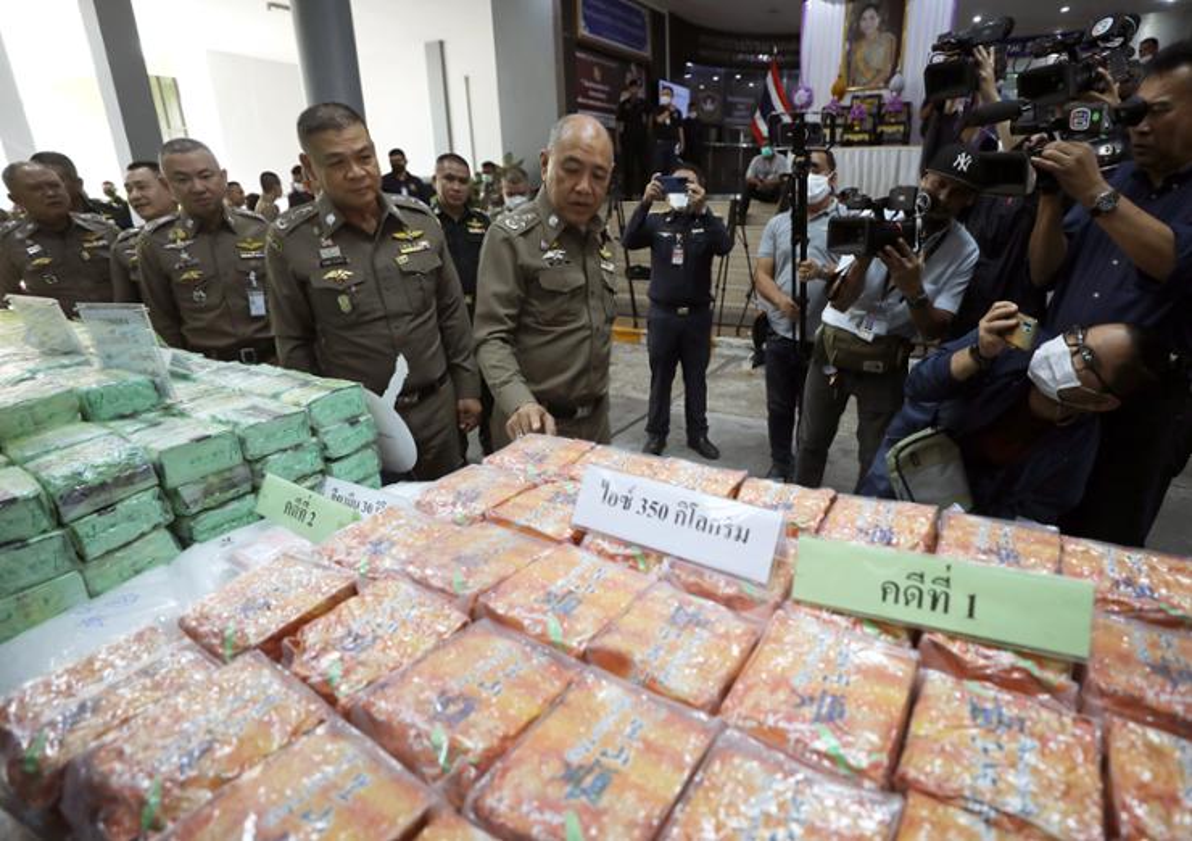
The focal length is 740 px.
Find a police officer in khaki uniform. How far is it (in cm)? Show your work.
Pixel: (374, 290)
Edges: (300, 116), (448, 471)
Size in the image = sqrt((448 - 300)^2 + (471 - 116)^2) = 385 px
Real size: about 100.6 cm
Distance = focal length * real size / size in the image = 740 * 100.6 / 385 = 193.4 cm
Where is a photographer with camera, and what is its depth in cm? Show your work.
Pixel: (886, 316)
Edges: (799, 484), (970, 152)
Size in the image = sqrt((970 - 799)^2 + (484 - 152)^2) = 373 px
Real size: about 109.2 cm
Distance = focal length * real size / size in the image = 740 * 109.2 / 373 = 216.6 cm
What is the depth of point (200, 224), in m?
2.487
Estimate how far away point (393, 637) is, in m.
0.898
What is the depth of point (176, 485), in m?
1.110
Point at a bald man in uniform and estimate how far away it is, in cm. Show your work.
Pixel: (551, 295)
Edges: (535, 430), (571, 115)
Size in the image = sqrt((571 - 535)^2 + (430 - 115)^2) = 317 px
Real size: about 78.5 cm
Distance = focal length * real size / size in the image = 740 * 78.5 / 317 = 183.2 cm
